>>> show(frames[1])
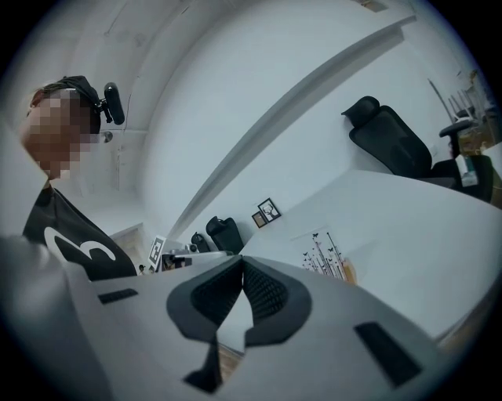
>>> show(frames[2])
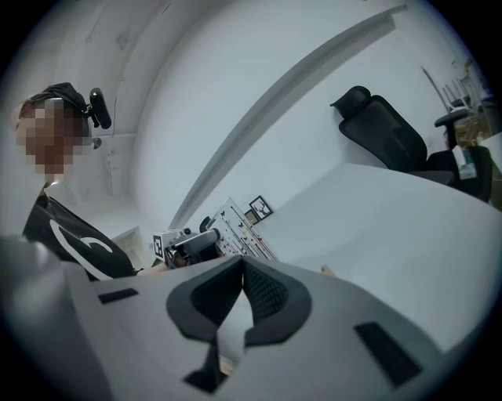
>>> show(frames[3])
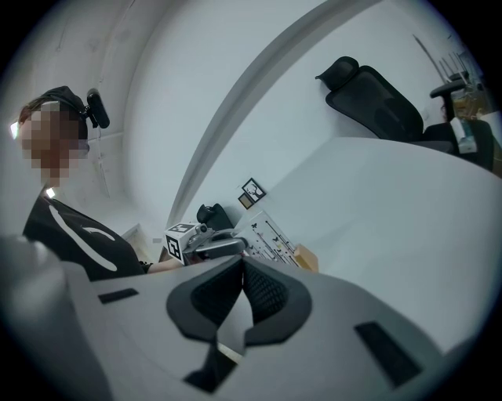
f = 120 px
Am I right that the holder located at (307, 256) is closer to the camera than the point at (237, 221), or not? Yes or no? Yes.
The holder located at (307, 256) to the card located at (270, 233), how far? About 2.6 in.
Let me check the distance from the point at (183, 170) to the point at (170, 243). About 39.1 in.
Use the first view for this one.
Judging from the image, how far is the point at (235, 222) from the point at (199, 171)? About 25.3 in.
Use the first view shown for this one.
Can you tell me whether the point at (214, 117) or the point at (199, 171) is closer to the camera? The point at (214, 117).
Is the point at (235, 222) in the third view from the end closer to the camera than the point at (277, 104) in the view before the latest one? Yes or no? No.
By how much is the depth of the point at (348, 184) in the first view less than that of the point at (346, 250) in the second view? 9.6 in.
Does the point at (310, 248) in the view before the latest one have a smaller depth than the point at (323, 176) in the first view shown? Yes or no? No.
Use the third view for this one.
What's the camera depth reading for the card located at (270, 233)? About 6.9 in.
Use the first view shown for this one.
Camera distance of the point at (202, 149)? About 39.7 in.
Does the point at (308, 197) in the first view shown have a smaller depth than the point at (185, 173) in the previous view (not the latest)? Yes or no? Yes.
